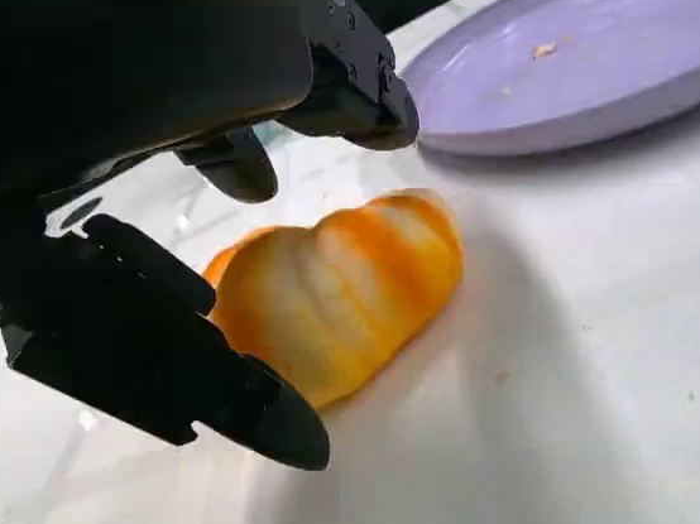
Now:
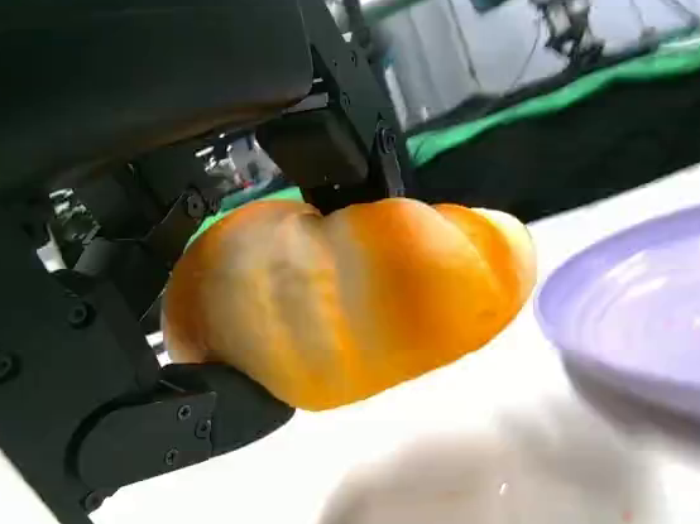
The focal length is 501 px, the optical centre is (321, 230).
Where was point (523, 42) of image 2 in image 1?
out of view
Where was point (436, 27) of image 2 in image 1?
out of view
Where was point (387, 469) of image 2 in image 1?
hidden
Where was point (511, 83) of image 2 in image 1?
out of view
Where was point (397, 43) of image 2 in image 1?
out of view
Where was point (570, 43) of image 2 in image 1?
out of view
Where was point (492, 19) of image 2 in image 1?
out of view
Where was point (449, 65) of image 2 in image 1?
out of view
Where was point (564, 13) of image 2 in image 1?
out of view
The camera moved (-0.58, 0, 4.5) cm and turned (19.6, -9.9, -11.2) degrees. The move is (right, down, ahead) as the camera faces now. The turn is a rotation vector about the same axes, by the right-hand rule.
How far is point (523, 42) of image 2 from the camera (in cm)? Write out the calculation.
In image 1: out of view, so can't triangulate
Depth by eye ≈ 119.6 cm
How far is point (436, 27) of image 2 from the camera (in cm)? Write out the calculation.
In image 1: out of view, so can't triangulate
Depth by eye ≈ 132.1 cm
